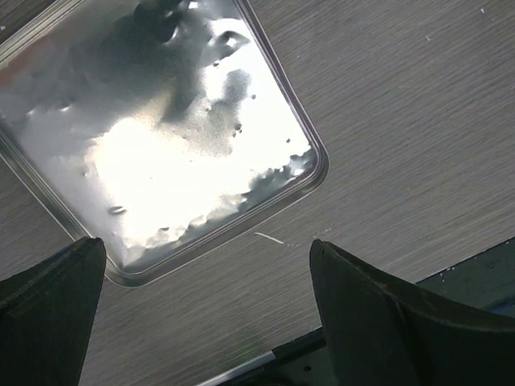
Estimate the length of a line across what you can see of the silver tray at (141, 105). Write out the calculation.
Physical span ≈ 19.0 cm
Opposite edges: (25, 184), (267, 44)
Apparent span = √((267 − 25)² + (184 − 44)²) = 280 px
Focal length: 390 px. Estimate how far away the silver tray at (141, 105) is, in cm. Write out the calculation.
Distance from the camera = focal length × physical span / apparent span = 390 × 19.0 / 280 = 26.5 cm
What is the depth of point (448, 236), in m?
0.297
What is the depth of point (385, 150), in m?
0.269
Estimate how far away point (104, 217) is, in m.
0.284
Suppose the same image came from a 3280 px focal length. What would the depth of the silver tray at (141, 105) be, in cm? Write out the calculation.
Distance from the camera = focal length × physical span / apparent span = 3280 × 19.0 / 280 = 222.6 cm
